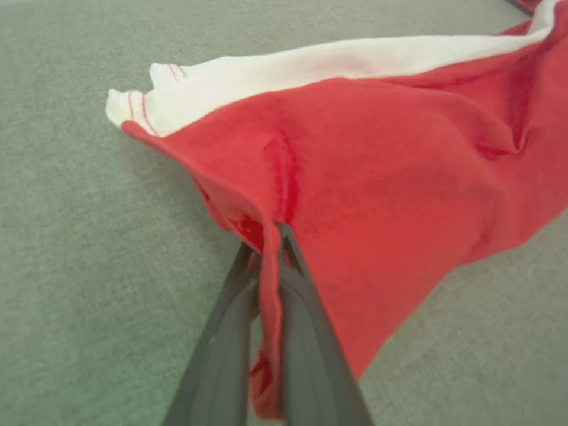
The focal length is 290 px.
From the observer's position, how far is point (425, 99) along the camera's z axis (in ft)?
0.474

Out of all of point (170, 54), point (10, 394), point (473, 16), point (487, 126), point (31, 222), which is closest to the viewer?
point (10, 394)

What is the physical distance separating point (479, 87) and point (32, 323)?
0.257 m

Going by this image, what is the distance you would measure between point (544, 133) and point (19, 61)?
1.012ft

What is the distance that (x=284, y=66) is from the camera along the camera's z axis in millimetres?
148

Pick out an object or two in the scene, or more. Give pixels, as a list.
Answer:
- garment (387, 178)

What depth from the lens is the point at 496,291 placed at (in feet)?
0.525

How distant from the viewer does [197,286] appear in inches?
4.59

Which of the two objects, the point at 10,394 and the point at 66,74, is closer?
the point at 10,394

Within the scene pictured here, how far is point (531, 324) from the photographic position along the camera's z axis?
0.522 feet

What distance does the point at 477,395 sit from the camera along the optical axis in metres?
0.133

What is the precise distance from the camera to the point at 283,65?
0.147 metres

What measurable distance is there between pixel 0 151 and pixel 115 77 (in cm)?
7.3

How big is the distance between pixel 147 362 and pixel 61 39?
0.204m

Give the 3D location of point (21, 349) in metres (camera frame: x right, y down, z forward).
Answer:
(-0.095, 0.049, 0.091)

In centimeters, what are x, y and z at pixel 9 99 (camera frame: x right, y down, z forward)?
(-14.6, -6.1, 13.8)

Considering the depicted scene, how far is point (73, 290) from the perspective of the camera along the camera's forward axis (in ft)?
0.341

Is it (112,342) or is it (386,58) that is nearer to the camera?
(112,342)
